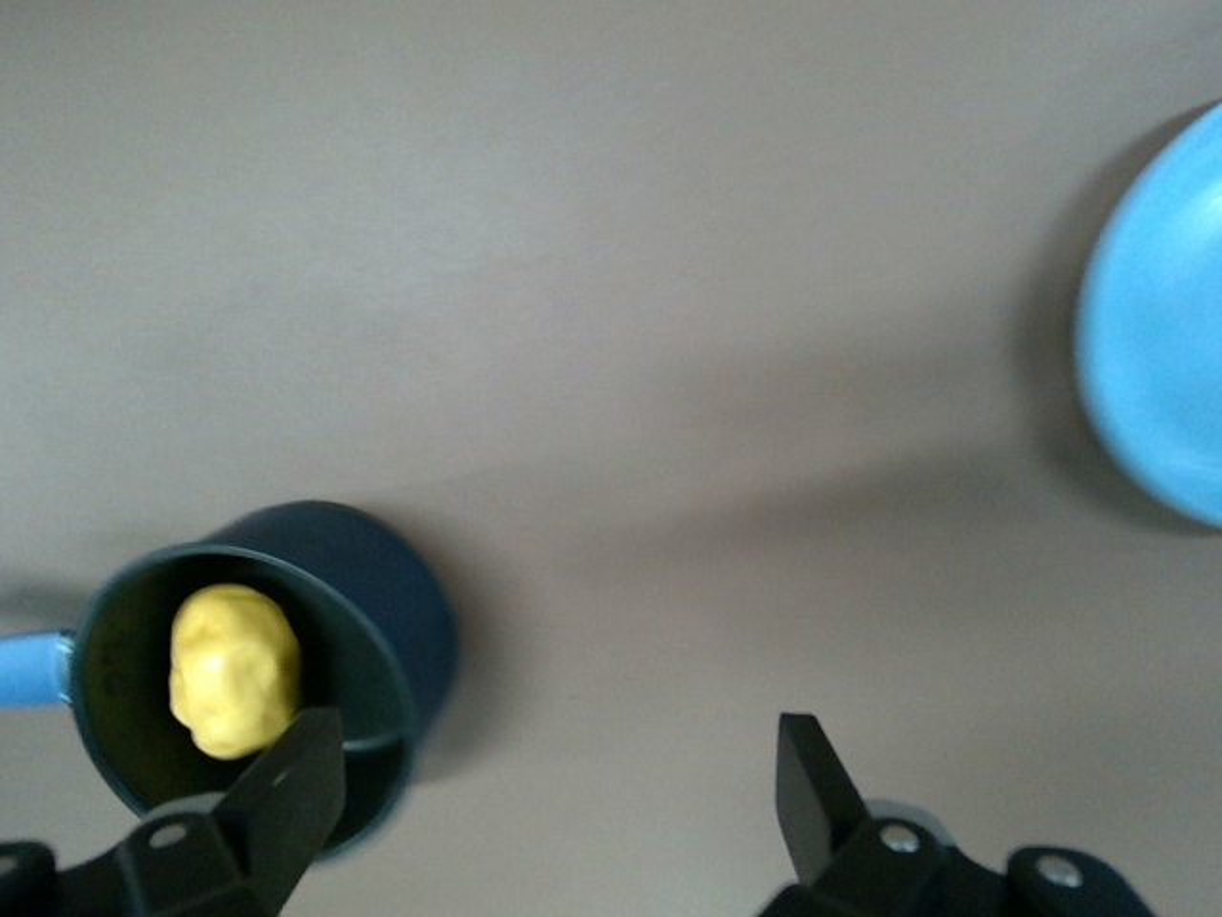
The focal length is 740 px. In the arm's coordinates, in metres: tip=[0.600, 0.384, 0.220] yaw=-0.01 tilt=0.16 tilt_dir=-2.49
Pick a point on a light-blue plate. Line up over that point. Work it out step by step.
Light-blue plate: at (1148, 342)
Spot straight below the gripper: (644, 485)
Error right in the image: about 0.228 m
Error up in the image: about 0.073 m
Image right, in the arm's axes = (cos(yaw), sin(yaw)) = (cos(-0.01), sin(-0.01)) = (1.000, -0.010)
Image up, in the arm's axes = (-sin(yaw), cos(yaw)) = (0.010, 1.000)
Move = error right * image right + error up * image up = 0.228 * (1.000, -0.010) + 0.073 * (0.010, 1.000) = (0.229, 0.071) m
Target = tip + move = (0.600, 0.384) + (0.229, 0.071) = (0.829, 0.455) m
Length of the move = sqrt(0.229^2 + 0.071^2) = 0.240 m
Already lined up (within 0.02 m)? 0.240 >= 0.02, so no
